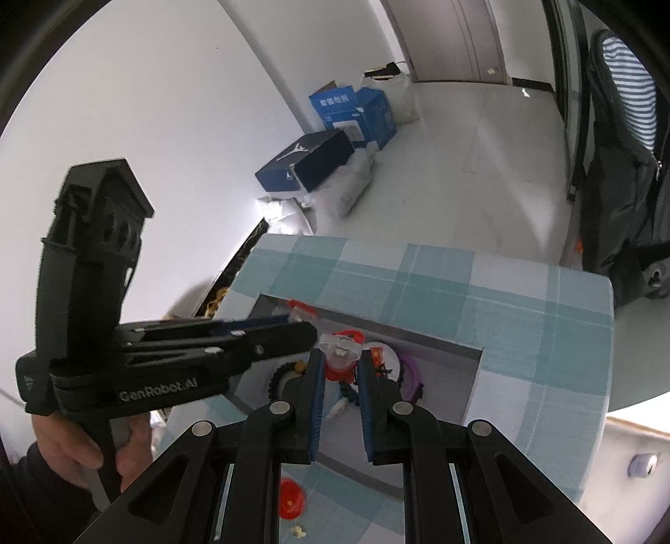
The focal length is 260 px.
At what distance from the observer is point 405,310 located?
0.736ft

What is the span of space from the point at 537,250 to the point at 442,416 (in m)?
0.711

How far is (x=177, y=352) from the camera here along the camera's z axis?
3.51 inches

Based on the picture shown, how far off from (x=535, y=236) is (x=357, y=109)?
91.9cm

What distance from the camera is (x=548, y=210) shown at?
2.111ft

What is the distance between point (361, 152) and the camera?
1001 millimetres

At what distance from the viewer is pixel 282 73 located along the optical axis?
0.878 m

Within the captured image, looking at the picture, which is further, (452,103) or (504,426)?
(452,103)

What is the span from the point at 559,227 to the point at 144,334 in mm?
982

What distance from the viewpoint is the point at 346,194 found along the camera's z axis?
3.033ft

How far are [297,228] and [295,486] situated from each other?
3.008 feet

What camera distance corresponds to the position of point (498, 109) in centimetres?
105.2

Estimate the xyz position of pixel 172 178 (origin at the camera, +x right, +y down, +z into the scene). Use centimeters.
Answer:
(-60.9, -40.5, 72.0)

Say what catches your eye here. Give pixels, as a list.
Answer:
- purple bangle (408, 368)

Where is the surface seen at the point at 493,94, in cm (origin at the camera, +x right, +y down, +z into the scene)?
(105.4, -136.4, 116.6)

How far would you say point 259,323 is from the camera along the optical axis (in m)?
0.156

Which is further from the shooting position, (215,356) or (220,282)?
(220,282)

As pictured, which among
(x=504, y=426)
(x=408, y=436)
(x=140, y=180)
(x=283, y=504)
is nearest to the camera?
(x=408, y=436)
